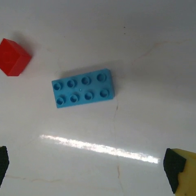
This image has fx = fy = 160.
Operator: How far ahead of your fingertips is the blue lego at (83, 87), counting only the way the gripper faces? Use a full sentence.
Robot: Moving straight along its axis, the tool tip reaches the level of the blue lego at (83, 87) after 3.4 in.
